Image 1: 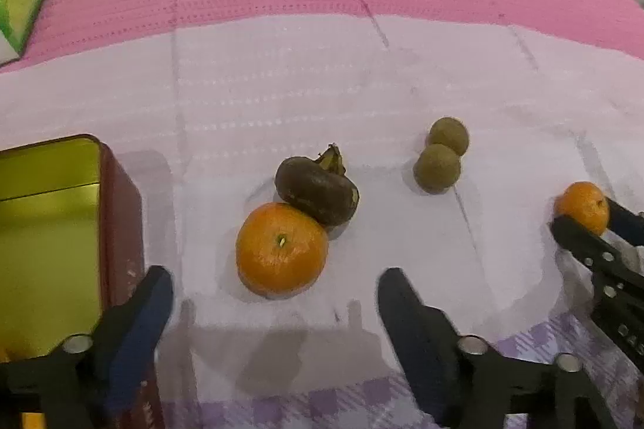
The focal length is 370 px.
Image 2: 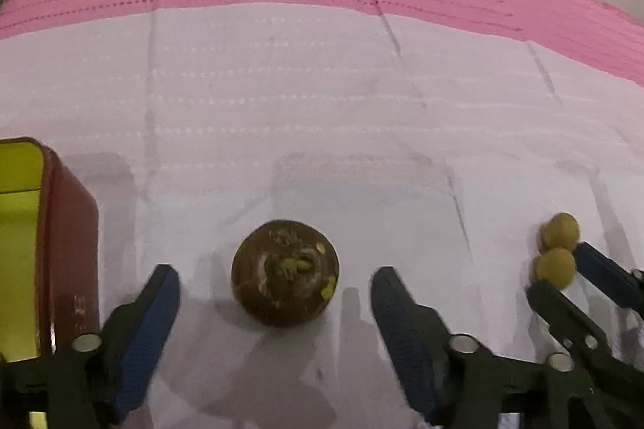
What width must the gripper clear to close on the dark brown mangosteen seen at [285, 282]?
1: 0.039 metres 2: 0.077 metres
1
